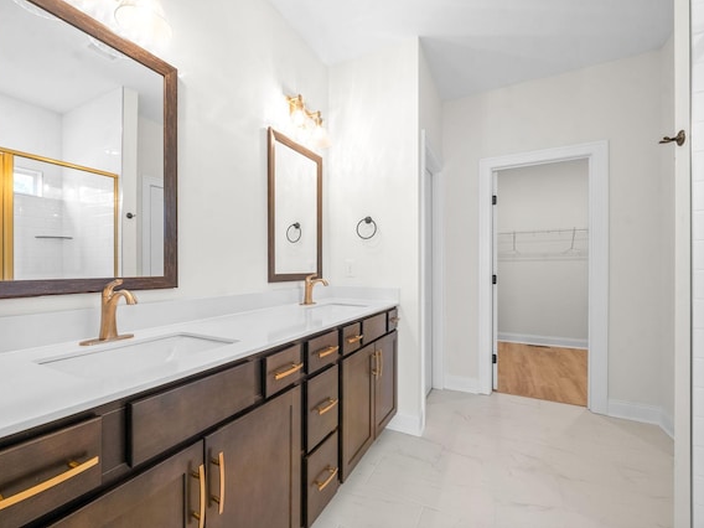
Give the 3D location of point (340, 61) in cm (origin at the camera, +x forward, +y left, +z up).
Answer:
(254, 9, 149)

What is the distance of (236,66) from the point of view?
5.67ft

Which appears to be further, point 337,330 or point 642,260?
point 642,260

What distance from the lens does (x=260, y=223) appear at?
1.91 m

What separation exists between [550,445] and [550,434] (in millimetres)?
155

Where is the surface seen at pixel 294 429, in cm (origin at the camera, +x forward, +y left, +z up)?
(122, 21, -59)

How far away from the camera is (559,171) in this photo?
4.50 m

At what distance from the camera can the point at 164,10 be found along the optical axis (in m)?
1.38

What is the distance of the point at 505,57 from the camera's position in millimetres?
2552

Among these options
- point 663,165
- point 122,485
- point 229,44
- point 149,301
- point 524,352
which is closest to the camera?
point 122,485

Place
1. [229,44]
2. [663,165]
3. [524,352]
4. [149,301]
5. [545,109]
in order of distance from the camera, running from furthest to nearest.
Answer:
[524,352]
[545,109]
[663,165]
[229,44]
[149,301]

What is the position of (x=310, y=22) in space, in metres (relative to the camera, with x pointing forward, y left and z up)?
(2.14, 0.26, 1.50)

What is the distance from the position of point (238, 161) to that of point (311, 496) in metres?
1.54

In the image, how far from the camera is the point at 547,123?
2826mm

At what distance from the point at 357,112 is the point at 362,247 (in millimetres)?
984

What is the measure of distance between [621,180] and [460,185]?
1137mm

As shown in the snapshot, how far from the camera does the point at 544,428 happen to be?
93.6 inches

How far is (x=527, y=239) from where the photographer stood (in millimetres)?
4741

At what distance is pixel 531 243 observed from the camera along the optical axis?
4.72 metres

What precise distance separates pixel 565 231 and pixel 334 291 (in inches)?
140

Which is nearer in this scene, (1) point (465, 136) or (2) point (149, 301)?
(2) point (149, 301)

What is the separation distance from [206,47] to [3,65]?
810 mm

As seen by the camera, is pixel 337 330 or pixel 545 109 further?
pixel 545 109
